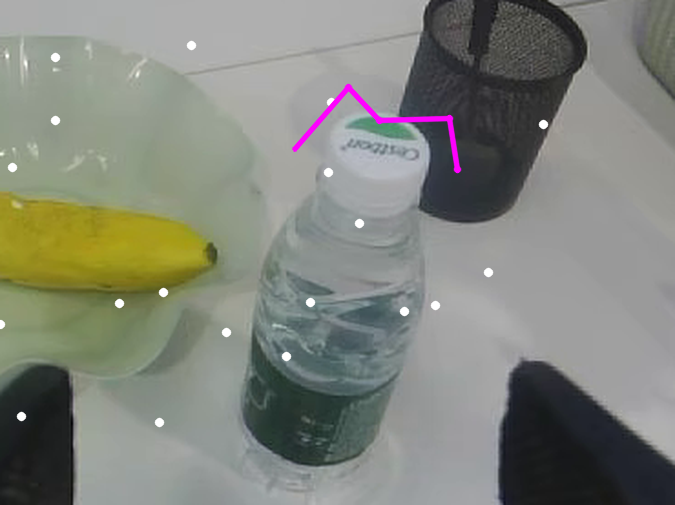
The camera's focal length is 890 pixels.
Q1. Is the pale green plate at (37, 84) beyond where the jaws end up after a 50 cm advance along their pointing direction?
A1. No.

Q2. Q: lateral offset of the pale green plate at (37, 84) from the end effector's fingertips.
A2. Left 13.3 cm.

